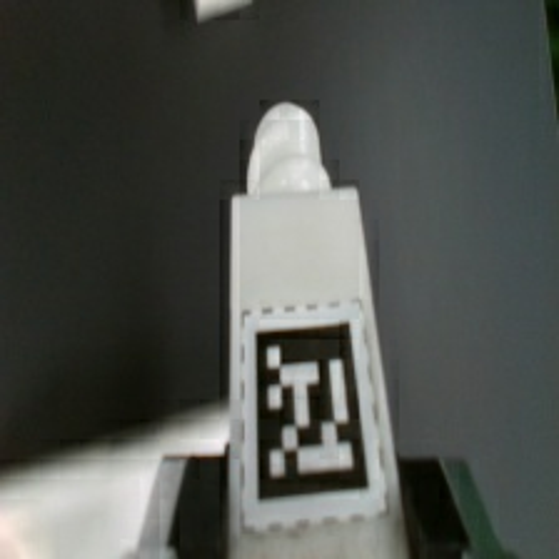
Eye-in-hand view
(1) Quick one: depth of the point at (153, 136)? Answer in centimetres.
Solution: 19.9
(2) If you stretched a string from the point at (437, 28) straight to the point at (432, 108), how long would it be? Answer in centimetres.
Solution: 2.8
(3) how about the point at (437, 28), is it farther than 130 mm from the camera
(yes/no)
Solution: Yes.
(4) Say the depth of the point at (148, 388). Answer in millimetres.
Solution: 192
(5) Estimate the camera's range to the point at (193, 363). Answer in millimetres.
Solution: 196
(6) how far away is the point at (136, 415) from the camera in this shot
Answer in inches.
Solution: 7.5
